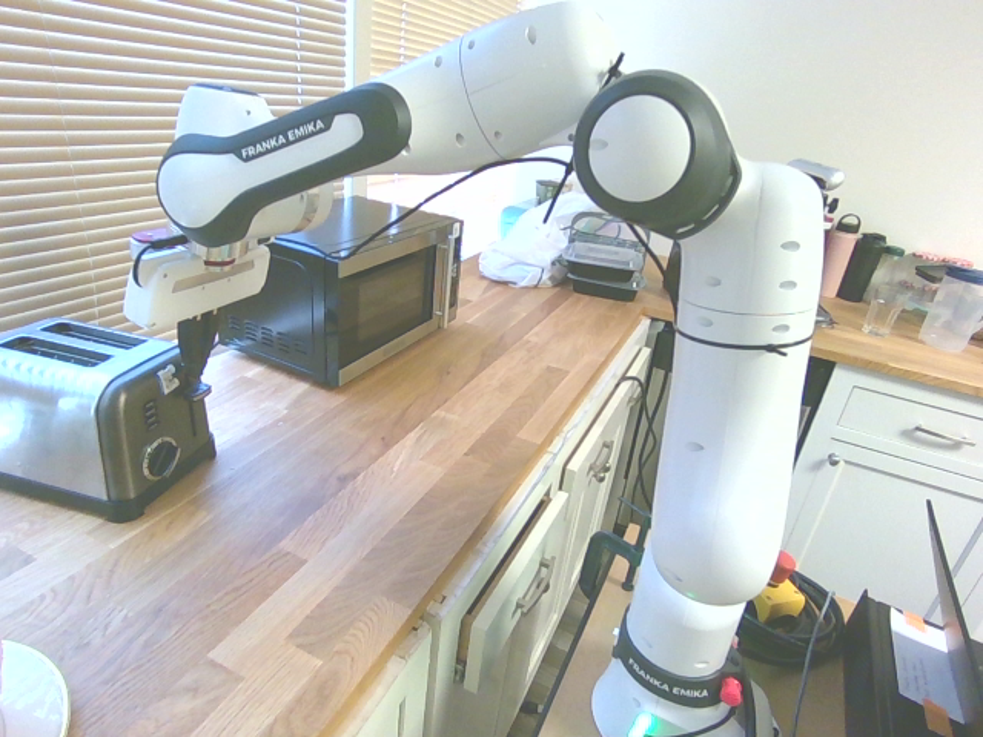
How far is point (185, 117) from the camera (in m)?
0.605
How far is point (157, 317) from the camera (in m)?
0.642
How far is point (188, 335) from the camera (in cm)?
72.3
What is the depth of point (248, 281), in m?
0.770
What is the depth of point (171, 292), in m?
0.647
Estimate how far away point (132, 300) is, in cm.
62.7
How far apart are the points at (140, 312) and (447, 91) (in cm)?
40.0
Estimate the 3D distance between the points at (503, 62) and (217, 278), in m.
0.438
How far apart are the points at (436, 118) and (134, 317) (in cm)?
39.3
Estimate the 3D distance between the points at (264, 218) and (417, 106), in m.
0.187
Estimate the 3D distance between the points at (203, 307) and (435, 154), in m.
0.374
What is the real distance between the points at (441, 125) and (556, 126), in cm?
9.3
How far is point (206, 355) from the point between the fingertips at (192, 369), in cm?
2.7
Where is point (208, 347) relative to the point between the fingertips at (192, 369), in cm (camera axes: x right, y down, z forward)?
2.3, -2.7, -0.7
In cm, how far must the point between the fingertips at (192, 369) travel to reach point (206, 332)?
5.8
